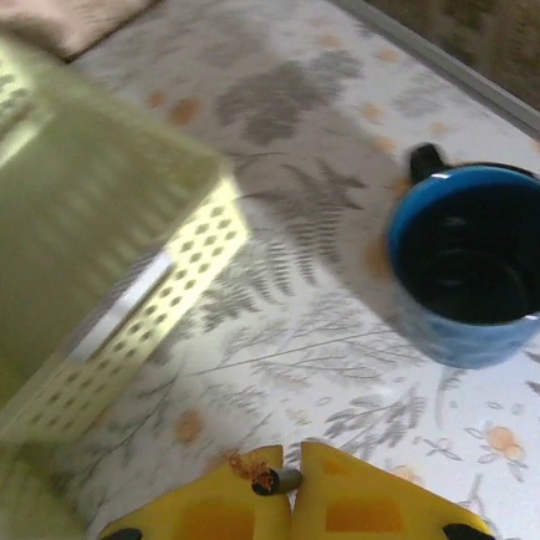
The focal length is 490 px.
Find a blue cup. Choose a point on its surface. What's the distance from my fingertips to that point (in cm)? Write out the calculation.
Where the fingertips would meet: at (291, 474), depth ≈ 9.3 cm
Blue cup: at (484, 239), depth ≈ 28.8 cm
Forward = object depth − fingertip depth = 28.8 − 9.3 = 19.5 cm
Right of the fingertips ≈ 11.8 cm
Down from the fingertips ≈ -6.5 cm
Total distance = √(forward² + right² + down²) = √(19.5² + 11.8² + (-6.5)²) = 23.7 cm
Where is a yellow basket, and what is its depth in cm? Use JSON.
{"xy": [52, 193], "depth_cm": 42.3}
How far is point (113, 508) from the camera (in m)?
0.299
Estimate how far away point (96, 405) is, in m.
0.307
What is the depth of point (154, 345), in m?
0.330
